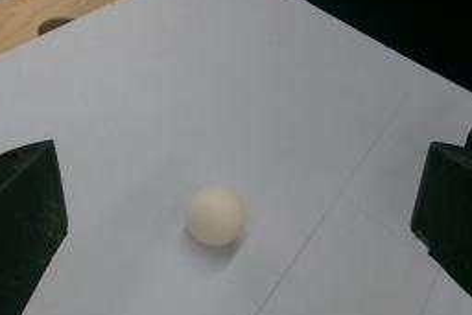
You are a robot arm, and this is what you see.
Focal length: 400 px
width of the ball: 37 millimeters
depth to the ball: 251 millimeters
